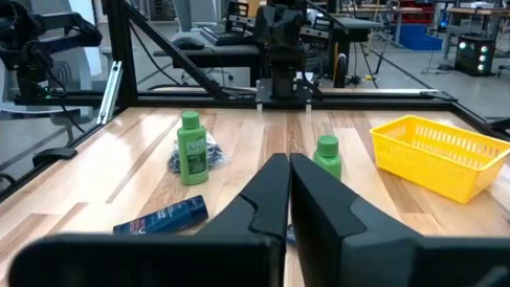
<question>Robot, how far forward along the tool axis is the short green bottle at <191, 134> from your fingertips?</question>
<answer>308 millimeters</answer>
<question>Lateral offset, tool tip to the short green bottle at <191, 134>?</question>
<answer>left by 95 millimeters</answer>
